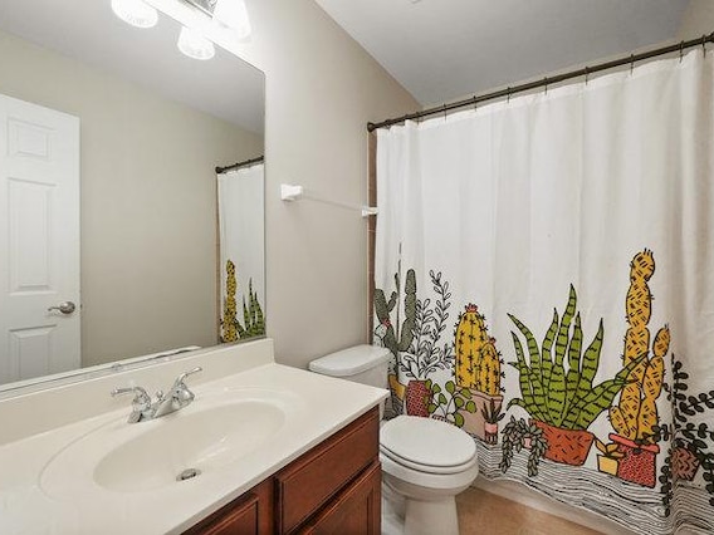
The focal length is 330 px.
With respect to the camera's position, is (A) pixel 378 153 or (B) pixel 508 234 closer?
(B) pixel 508 234

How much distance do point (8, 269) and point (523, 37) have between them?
7.66 ft

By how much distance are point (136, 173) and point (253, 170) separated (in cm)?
41

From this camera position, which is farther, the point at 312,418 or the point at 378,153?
the point at 378,153

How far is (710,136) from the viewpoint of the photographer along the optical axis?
1199 mm

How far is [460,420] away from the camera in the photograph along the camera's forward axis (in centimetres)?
168

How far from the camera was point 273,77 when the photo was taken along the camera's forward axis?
1389 millimetres

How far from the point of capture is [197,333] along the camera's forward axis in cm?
115

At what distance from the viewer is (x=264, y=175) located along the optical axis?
4.41 feet

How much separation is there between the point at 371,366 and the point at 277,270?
66 centimetres

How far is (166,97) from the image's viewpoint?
3.54 feet

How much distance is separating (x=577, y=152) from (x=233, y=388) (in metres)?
1.65

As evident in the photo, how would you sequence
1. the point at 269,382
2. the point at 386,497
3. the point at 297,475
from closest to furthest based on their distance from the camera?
1. the point at 297,475
2. the point at 269,382
3. the point at 386,497

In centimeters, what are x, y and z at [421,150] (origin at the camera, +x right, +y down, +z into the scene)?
(35, -64, 180)

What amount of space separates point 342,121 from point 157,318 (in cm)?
129

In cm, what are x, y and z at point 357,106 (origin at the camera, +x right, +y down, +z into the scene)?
(1, -91, 187)

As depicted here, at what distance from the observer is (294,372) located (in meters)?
1.24

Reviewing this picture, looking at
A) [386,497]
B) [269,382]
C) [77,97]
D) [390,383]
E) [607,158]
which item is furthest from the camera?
[390,383]

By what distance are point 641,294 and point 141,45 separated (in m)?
1.96

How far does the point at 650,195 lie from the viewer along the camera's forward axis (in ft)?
4.19

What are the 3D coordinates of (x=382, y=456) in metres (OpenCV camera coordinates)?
(0.11, 0.76, 1.34)

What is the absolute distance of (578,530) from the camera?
1.46 meters

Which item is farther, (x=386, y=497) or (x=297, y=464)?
(x=386, y=497)
